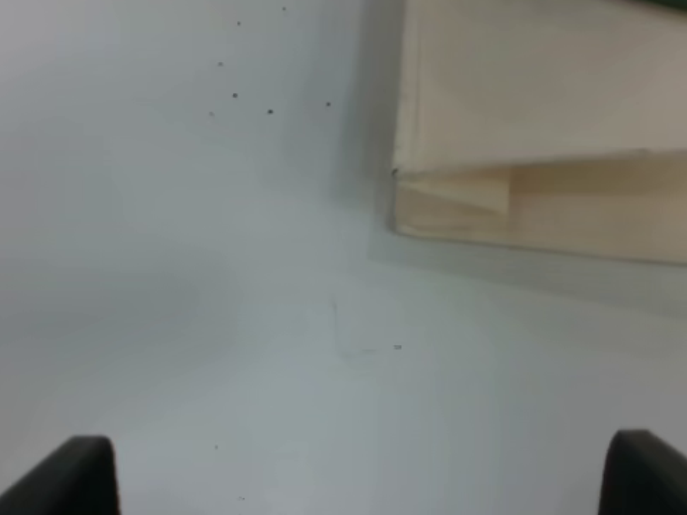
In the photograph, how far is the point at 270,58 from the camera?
50.8 cm

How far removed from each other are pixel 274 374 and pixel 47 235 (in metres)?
0.139

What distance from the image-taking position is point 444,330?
415mm

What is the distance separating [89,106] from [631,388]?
0.321 meters

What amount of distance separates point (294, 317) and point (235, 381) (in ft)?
0.142

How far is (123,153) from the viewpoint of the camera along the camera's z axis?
464mm

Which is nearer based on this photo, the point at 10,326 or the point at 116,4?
the point at 10,326

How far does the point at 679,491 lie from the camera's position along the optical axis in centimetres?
10.1

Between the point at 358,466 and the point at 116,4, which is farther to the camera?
the point at 116,4

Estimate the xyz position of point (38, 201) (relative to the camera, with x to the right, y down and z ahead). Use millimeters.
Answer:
(-157, -29, 445)

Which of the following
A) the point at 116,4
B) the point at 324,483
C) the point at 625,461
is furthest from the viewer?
the point at 116,4

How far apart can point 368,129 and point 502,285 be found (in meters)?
0.118

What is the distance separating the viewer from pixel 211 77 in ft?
1.631

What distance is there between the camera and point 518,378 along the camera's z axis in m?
0.402

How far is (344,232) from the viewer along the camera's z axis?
44.2 cm

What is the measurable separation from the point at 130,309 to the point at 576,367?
214 millimetres

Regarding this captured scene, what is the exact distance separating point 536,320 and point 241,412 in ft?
0.492

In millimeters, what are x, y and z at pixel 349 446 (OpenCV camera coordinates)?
(3, 84, 380)

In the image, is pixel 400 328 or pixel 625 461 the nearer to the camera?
pixel 625 461

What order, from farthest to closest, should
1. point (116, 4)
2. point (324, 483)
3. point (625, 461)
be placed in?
point (116, 4)
point (324, 483)
point (625, 461)

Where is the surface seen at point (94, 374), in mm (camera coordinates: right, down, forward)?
(-115, 54, 395)

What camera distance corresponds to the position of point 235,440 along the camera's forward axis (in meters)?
0.380

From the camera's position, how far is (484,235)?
0.429m
